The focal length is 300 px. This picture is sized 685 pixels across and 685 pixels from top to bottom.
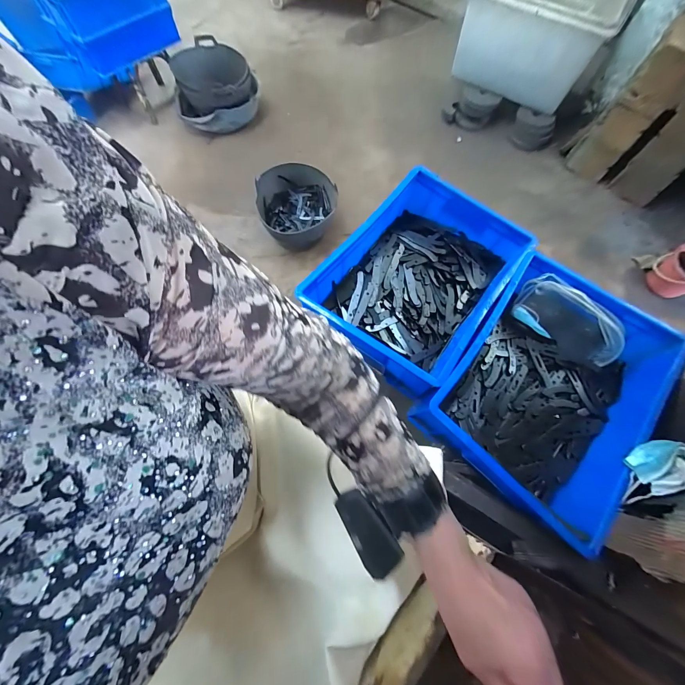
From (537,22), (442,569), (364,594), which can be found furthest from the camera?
(537,22)

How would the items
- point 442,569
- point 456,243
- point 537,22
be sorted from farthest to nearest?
point 537,22, point 456,243, point 442,569

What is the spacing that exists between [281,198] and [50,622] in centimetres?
162.6

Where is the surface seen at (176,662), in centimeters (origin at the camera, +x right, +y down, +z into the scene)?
(-18.8, 36.1, 33.4)

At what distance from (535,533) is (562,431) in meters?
0.18

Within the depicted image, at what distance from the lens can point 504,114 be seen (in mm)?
1774

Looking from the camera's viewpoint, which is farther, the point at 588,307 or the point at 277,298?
the point at 588,307

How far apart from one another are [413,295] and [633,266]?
1588 millimetres

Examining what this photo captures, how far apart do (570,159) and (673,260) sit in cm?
77.4

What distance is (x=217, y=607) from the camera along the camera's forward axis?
37.2cm

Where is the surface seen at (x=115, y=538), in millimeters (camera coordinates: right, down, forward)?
(-114, 98, 148)

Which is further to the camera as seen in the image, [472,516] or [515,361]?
[515,361]

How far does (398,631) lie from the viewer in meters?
0.38

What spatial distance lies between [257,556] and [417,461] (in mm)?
299

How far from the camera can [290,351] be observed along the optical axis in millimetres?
202

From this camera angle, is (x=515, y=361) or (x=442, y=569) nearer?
(x=442, y=569)

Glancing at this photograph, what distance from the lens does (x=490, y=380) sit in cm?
57.5

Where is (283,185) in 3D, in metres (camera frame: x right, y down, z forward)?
(-0.294, -0.785, 1.475)

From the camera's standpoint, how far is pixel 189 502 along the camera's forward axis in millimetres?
175

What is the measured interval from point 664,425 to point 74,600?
701 mm

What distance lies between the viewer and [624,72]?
5.397 feet

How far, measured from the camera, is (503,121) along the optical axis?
1784 mm

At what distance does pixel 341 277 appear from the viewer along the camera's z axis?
2.056ft
